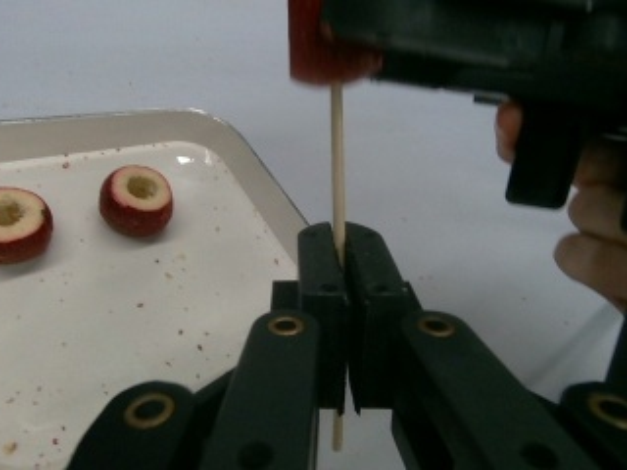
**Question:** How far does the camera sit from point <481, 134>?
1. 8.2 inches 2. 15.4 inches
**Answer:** 2.

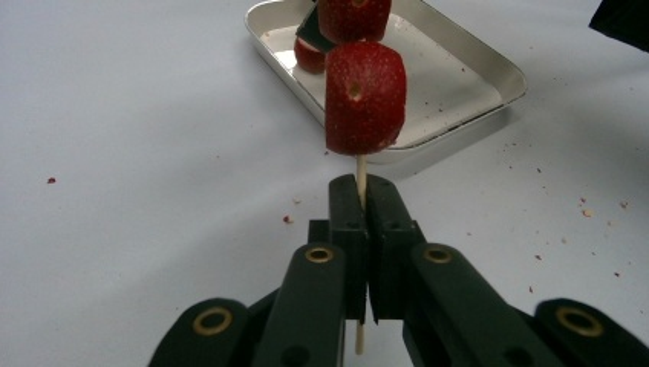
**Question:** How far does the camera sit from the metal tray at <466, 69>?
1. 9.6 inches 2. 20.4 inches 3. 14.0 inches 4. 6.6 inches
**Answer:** 1.

